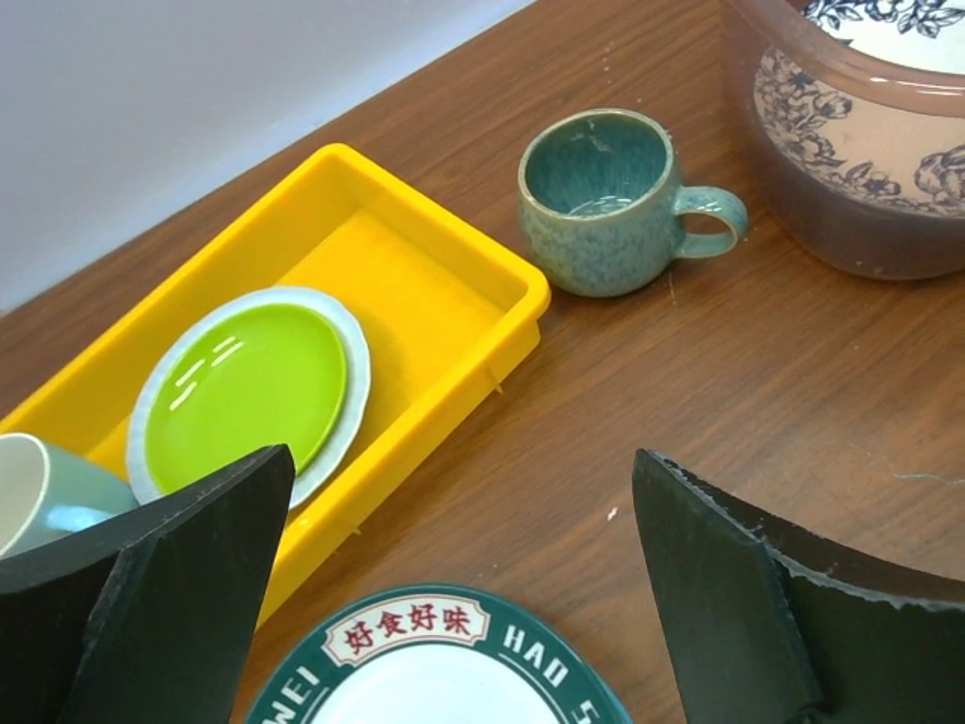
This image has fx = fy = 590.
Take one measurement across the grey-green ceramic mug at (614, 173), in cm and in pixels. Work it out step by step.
True size ~ 11.2 cm
Edges: (588, 110), (656, 275)
Size in the image = sqrt((656 - 588)**2 + (275 - 110)**2) = 178 px
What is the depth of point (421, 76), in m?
0.579
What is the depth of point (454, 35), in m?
0.594
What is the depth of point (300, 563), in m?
0.335
